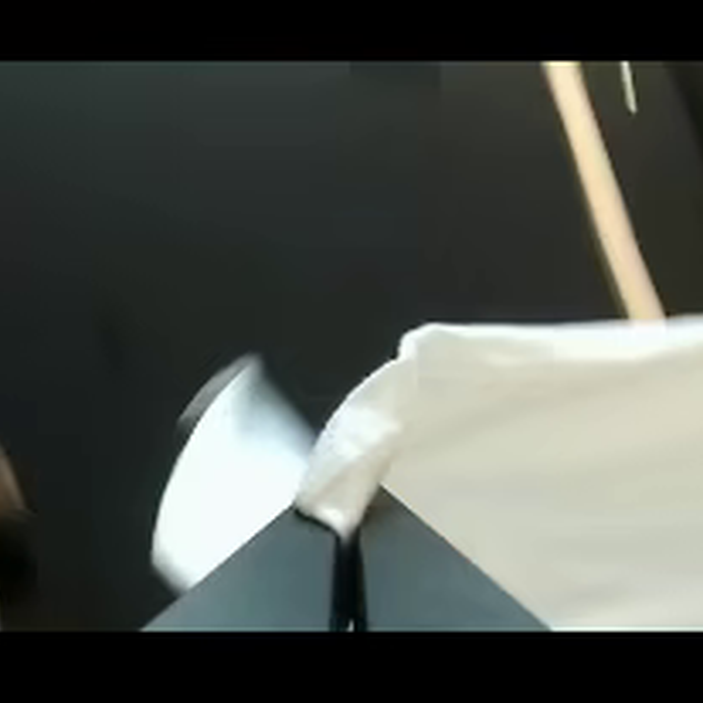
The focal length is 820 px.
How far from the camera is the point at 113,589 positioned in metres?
0.529

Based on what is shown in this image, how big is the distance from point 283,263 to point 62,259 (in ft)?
0.560

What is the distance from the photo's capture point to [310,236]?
67.1cm

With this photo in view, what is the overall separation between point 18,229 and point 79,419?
16.1cm

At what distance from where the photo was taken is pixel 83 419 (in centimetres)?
58.4

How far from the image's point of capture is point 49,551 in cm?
52.7

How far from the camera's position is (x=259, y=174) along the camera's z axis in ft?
2.244

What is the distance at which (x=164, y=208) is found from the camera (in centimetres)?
65.5

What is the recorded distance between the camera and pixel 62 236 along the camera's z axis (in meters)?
0.630

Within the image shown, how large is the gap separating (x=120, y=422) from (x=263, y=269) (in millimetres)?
167

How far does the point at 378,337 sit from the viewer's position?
25.20 inches

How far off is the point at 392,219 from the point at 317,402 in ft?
0.603

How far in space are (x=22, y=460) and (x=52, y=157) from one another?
0.818 ft

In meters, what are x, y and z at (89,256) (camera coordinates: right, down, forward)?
(-0.203, -0.074, 0.632)

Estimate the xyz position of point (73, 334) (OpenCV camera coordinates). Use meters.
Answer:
(-0.209, -0.013, 0.609)

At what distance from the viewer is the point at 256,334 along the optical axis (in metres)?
0.637

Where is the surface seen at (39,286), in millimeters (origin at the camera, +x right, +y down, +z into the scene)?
(-236, -49, 614)

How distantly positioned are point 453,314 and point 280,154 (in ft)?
0.662
